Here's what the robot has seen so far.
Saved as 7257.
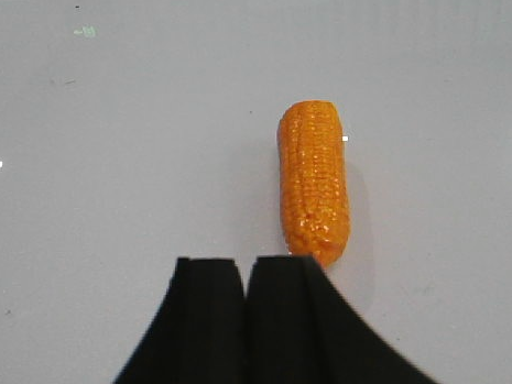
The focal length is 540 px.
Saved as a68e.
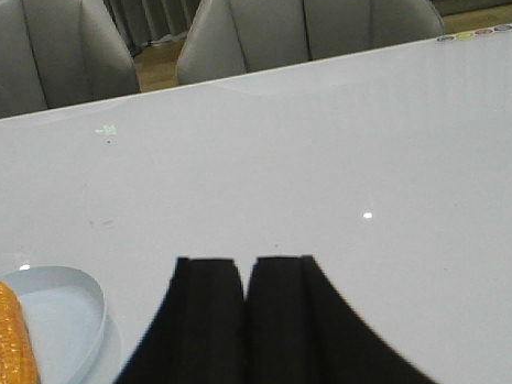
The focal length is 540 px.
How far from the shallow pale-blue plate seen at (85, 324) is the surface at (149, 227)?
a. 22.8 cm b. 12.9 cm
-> b
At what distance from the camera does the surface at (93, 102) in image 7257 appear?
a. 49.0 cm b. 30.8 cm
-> a
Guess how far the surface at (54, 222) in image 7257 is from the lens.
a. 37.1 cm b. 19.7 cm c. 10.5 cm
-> a
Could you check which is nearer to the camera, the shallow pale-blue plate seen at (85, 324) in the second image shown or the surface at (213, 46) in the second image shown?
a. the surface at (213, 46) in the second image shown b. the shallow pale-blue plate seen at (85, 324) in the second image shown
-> b
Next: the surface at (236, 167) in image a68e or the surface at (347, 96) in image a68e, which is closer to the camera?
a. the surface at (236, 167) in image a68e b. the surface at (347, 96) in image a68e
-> a
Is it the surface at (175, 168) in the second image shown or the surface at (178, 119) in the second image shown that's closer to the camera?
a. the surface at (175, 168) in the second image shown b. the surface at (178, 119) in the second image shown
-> a
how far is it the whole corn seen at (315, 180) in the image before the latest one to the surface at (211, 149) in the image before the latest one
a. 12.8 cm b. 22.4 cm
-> a
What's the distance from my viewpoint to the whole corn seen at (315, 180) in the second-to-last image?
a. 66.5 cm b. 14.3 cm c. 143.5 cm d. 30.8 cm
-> d
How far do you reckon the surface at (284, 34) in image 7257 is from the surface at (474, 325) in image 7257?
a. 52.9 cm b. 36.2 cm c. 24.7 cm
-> b
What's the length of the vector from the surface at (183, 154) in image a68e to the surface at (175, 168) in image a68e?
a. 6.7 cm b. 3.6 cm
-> b
